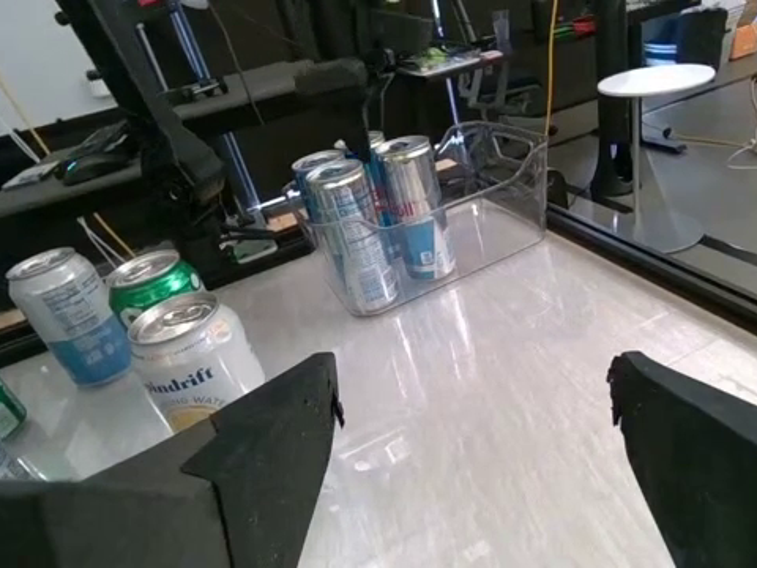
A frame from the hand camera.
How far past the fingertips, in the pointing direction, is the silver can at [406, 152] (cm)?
38.4cm

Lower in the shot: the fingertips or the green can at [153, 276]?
The fingertips

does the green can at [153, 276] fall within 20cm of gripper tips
No

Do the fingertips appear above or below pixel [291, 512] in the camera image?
Above

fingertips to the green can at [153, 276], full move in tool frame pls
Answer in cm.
Left by 21.4cm, down by 6.8cm, forward by 25.4cm

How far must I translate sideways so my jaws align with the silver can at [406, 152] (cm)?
Left by 3.5cm

